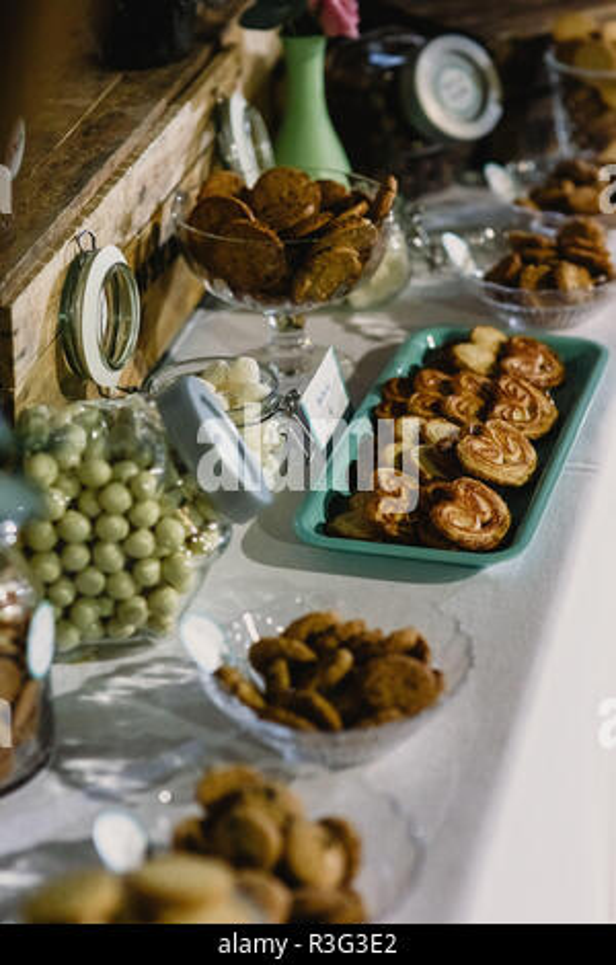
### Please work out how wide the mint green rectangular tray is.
0.22 m

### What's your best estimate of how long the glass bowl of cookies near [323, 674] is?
0.20 m

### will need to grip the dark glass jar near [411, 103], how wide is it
0.19 m

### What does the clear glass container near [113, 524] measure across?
0.19 m

